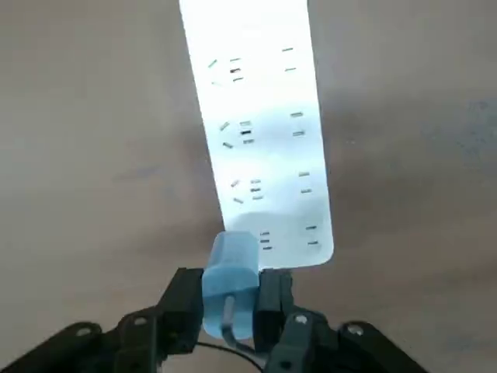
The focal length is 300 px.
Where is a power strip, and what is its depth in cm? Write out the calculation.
Position in the image: (251, 47)
Opposite edges: (207, 137), (320, 123)
Size in the image = sqrt((320 - 207)^2 + (137 - 123)^2) = 114 px
Actual size: about 7.9 cm
Distance from the camera = focal length * actual size / size in the image = 300 * 7.9 / 114 = 20.8 cm
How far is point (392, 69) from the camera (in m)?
0.211
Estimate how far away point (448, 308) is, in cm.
25.9
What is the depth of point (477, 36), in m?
0.201
